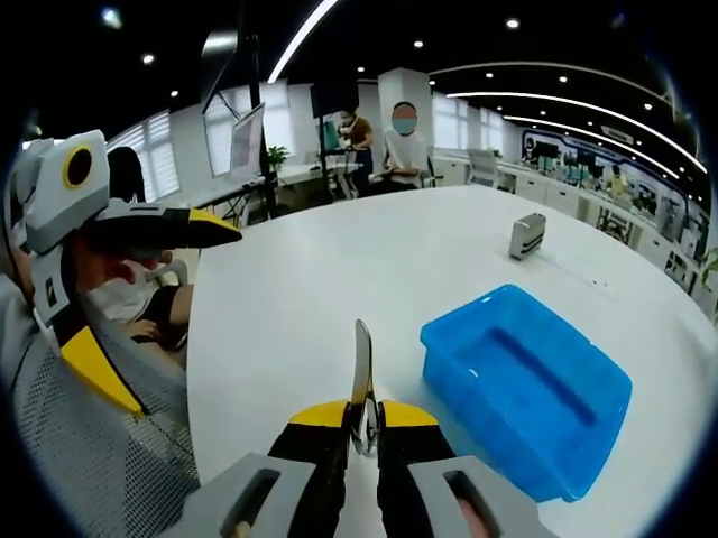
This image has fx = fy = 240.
* **camera range to the spot at column 251, row 336:** 24.0 centimetres.
* **the spot at column 283, row 370 camera depth:** 20.2 centimetres.
* **the spot at column 443, row 123 camera range:** 416.1 centimetres.
